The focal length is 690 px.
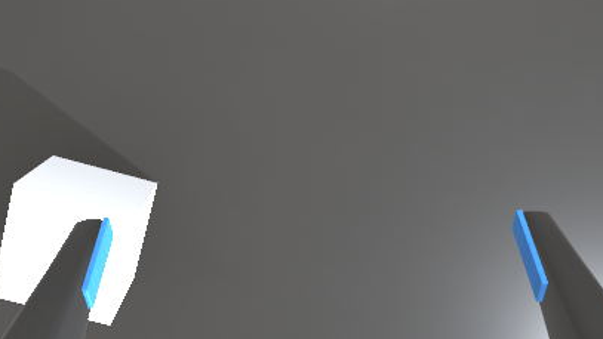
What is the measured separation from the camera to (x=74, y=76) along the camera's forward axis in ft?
0.805

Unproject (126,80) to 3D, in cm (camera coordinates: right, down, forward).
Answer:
(-6.3, -3.2, 24.7)

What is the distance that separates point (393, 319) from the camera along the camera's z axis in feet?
0.896

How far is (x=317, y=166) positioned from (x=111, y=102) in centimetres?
7.9

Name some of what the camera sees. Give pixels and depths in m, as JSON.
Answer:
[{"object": "block", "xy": [54, 216], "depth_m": 0.217}]

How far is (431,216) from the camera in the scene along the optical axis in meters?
0.263

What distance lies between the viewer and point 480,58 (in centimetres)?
25.0

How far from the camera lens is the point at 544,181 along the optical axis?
26.2 centimetres

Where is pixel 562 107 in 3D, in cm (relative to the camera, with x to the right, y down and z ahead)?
(9.6, -2.3, 25.5)

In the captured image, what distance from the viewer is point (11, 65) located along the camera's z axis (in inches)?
9.59

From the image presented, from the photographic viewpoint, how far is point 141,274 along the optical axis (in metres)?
0.265

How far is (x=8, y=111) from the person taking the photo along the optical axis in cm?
24.8
